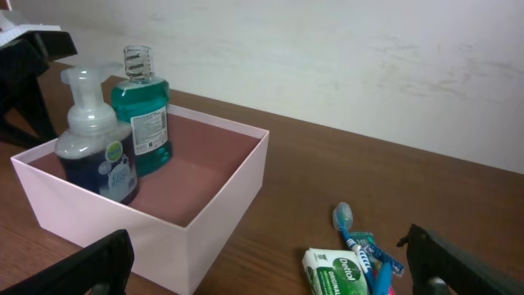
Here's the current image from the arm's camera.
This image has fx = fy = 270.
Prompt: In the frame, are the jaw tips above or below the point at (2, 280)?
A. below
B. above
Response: B

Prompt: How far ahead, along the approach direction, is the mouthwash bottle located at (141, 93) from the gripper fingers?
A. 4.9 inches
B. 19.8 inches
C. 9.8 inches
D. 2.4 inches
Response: C

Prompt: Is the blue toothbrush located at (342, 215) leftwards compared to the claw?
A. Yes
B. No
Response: B

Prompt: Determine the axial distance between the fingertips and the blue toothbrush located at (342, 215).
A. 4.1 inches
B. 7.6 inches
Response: B

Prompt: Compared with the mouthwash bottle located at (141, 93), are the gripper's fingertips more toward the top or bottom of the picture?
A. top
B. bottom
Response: B

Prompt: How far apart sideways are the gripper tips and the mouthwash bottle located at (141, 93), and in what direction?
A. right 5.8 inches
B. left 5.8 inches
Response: B

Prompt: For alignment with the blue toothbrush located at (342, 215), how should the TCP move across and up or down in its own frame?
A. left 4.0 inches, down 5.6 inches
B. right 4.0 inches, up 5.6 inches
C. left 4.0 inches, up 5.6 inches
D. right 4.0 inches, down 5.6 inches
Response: D

